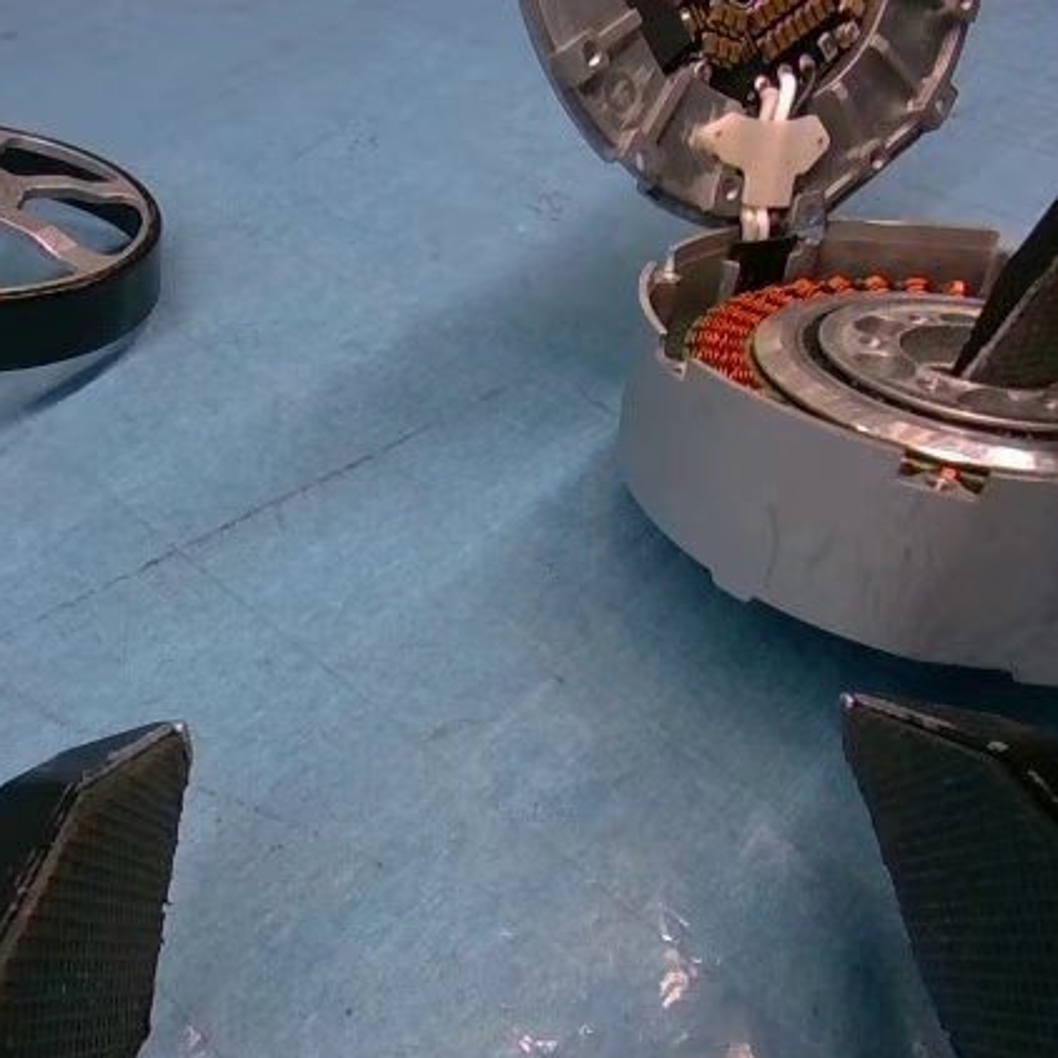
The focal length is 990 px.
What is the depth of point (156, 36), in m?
0.323
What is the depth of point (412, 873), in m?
0.130
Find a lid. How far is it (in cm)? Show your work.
Pixel: (660, 81)
Edges: (570, 114), (946, 114)
Size in pixels = 946 - 570 = 376 px
Actual size ≈ 5.8 cm
Depth = focal length × actual size / size in pixels = 990 × 5.8 / 376 = 15.3 cm
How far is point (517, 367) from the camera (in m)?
0.196
